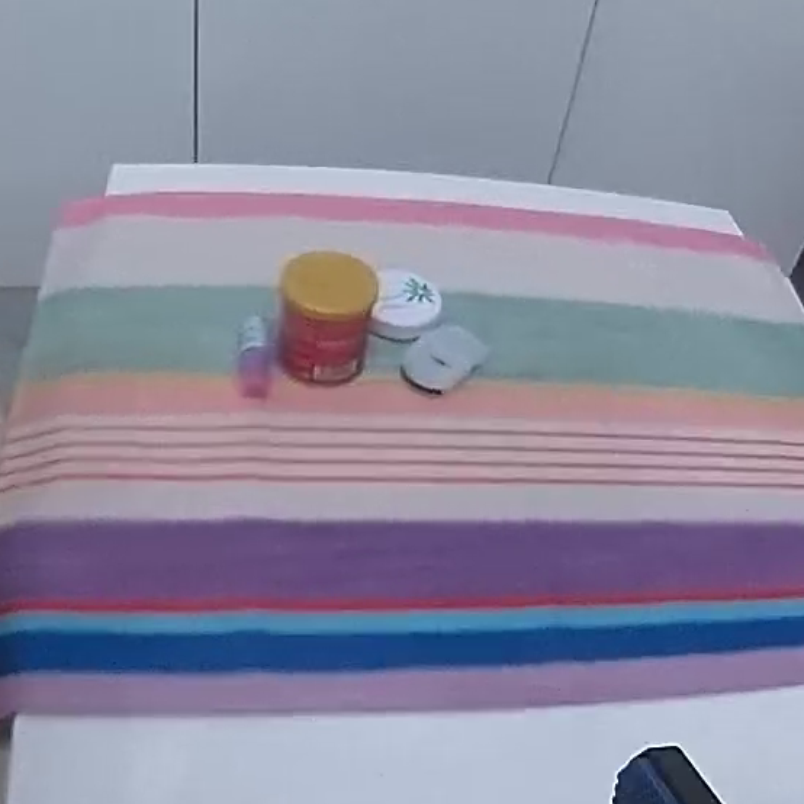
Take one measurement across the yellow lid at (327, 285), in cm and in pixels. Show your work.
True size ≈ 5.5 cm
Endpoints: (280, 285), (378, 285)
Apparent size = 378 - 280 = 98 px
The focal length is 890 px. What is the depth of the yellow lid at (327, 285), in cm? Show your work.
Depth = focal length * true size / apparent size = 890 * 5.5 / 98 = 49.9 cm
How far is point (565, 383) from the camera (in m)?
0.538
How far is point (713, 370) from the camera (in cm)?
56.0
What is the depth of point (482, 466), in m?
0.493
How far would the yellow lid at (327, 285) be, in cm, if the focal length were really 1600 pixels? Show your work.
Depth = focal length * true size / apparent size = 1600 * 5.5 / 98 = 89.8 cm
